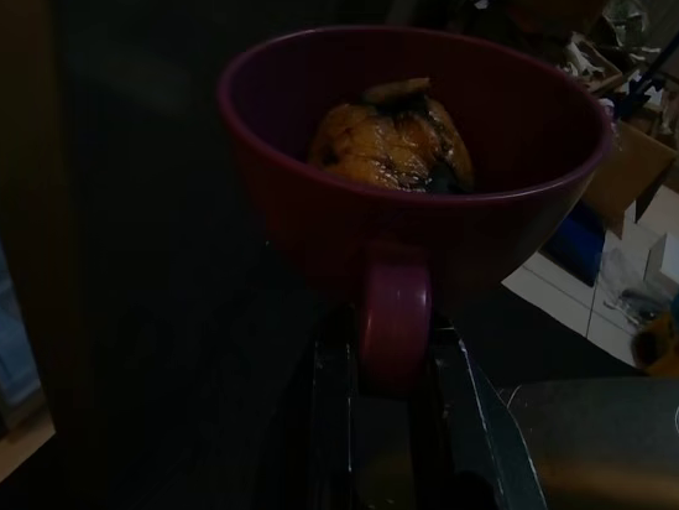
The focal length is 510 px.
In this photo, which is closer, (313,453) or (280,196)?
(313,453)

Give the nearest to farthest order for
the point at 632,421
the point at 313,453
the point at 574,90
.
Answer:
the point at 313,453 → the point at 574,90 → the point at 632,421

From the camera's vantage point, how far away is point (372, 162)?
0.141 metres

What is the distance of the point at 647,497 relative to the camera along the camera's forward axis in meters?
0.238

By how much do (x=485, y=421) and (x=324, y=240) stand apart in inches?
1.73

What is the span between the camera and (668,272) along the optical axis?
3.659 feet

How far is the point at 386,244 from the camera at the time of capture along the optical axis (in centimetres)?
9.2

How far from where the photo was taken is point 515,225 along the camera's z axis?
0.307 ft

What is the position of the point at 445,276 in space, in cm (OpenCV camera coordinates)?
(2.1, 0.4, 9.9)

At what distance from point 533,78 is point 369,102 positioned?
1.95 inches

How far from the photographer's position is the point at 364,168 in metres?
0.139

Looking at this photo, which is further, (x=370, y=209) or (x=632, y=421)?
(x=632, y=421)

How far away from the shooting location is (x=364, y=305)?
3.37 inches

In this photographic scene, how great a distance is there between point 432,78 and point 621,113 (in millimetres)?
1108

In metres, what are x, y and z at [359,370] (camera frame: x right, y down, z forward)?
(0.003, 0.020, 0.087)

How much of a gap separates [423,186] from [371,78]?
0.050m

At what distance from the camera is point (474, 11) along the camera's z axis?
36.97 inches

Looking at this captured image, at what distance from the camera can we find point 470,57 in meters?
0.162

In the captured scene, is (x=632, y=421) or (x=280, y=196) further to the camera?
(x=632, y=421)

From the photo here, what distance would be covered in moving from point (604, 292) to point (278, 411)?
3.880ft

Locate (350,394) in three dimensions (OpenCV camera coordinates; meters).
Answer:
(0.002, 0.023, 0.082)

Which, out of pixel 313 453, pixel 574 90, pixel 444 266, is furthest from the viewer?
pixel 574 90
